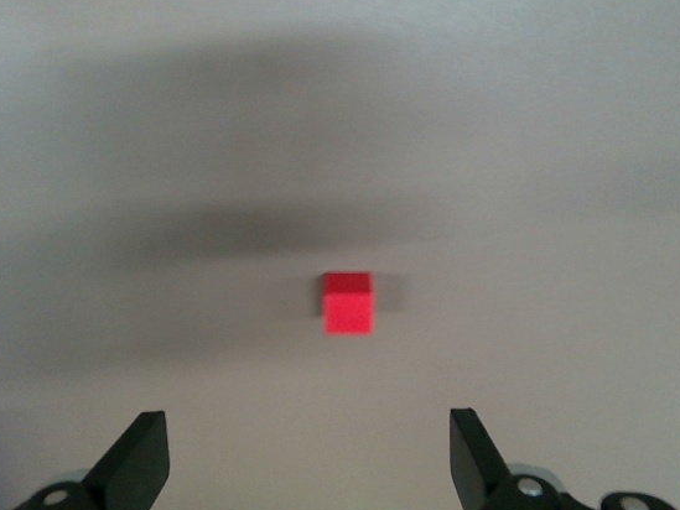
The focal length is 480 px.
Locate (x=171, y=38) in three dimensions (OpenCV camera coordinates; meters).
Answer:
(-0.107, -0.138, 0.300)

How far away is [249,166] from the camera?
13.22 inches

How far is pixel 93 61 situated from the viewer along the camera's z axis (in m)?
0.307

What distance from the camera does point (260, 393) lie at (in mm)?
426

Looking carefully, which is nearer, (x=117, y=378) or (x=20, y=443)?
(x=117, y=378)

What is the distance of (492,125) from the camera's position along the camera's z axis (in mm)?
319

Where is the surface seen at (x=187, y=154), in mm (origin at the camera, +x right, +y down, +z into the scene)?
(-106, -71, 333)

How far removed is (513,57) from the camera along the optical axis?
0.300 meters

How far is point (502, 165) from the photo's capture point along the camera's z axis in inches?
13.03

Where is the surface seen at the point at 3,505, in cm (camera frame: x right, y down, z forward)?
(-34.8, 25.9, 50.0)

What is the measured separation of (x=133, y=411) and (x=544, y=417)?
1.222 ft

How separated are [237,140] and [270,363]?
0.626 ft

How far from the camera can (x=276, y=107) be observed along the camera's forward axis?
31.7 centimetres

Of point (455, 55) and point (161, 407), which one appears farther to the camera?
point (161, 407)

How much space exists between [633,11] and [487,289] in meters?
0.207

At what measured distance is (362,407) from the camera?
1.414 feet

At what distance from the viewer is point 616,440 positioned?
1.447 ft

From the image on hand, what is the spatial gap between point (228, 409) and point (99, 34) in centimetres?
31.6

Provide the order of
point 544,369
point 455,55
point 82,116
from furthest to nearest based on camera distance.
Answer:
1. point 544,369
2. point 82,116
3. point 455,55

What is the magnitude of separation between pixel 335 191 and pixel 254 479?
0.309 m

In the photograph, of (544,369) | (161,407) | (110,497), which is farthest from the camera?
(161,407)

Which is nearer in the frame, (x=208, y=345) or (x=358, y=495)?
(x=208, y=345)

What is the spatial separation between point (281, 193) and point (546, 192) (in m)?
0.189
